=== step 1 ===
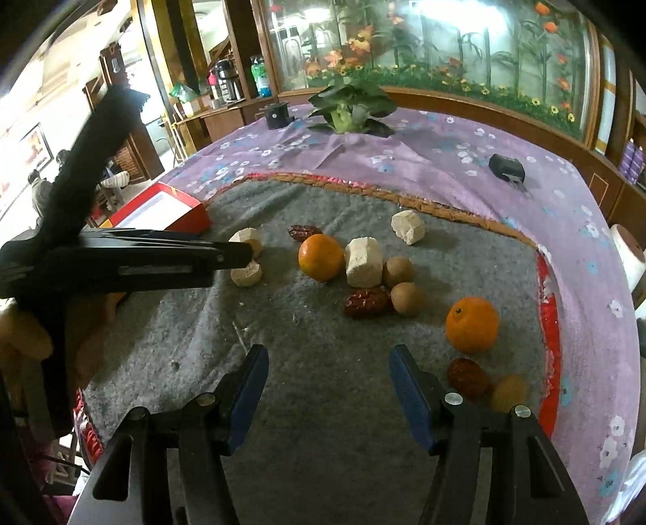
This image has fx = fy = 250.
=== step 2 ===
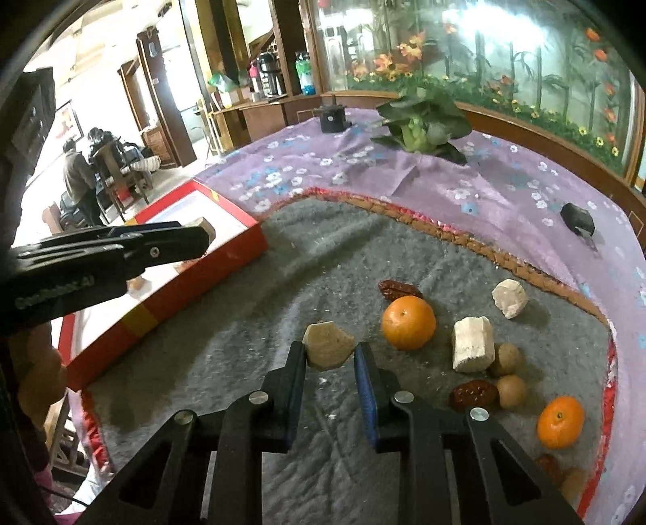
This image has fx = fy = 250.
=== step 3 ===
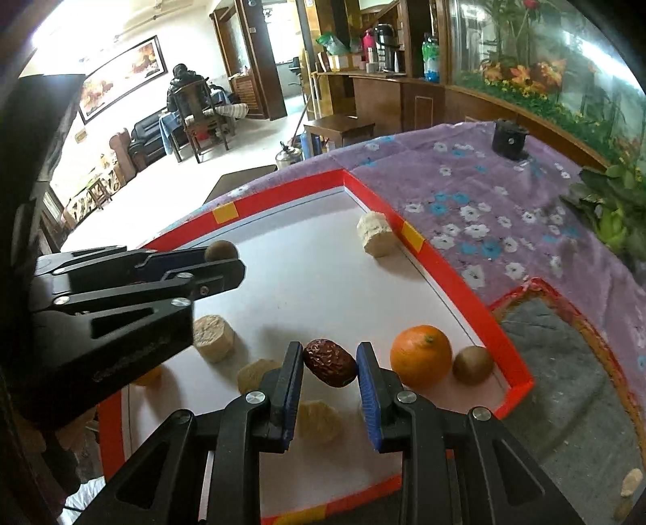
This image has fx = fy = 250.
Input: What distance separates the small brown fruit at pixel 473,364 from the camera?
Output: 11.3 cm
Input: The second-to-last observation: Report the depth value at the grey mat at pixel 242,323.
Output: 17.9 cm
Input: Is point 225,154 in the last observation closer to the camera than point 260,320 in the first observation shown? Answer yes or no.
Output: no
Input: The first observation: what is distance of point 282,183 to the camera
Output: 28.3 cm
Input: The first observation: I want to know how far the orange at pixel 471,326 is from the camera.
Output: 11.9 cm
